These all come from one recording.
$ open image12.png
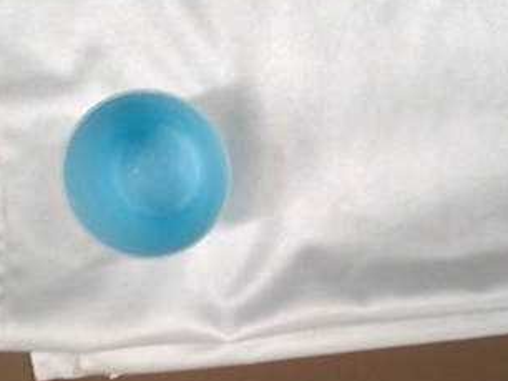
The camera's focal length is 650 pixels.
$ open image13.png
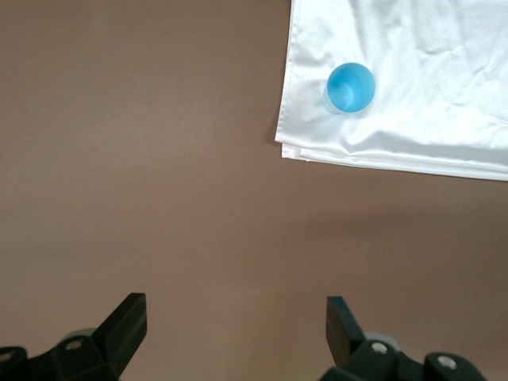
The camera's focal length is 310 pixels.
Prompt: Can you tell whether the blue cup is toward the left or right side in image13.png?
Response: right

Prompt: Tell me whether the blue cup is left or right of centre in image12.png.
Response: left

